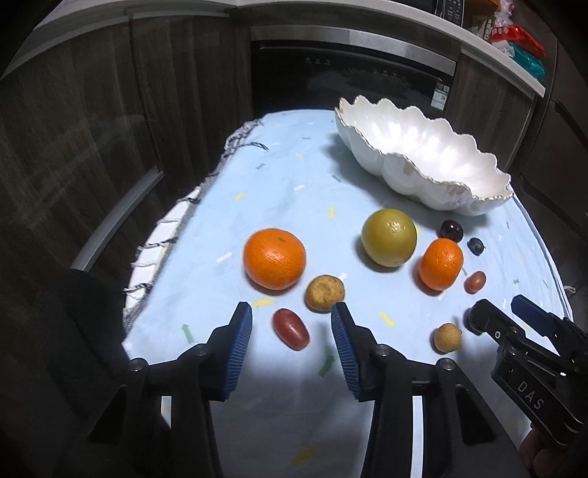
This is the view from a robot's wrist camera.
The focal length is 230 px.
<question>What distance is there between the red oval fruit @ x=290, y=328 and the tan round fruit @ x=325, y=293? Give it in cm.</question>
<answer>3.2 centimeters</answer>
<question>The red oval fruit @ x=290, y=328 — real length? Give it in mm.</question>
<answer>29 millimeters</answer>
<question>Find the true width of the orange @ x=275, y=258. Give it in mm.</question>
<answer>42 millimeters</answer>
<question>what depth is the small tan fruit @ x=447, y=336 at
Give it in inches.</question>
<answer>4.8 inches</answer>
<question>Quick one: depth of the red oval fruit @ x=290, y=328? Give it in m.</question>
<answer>0.133 meters</answer>
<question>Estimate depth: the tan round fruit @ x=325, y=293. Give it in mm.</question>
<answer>142 millimeters</answer>
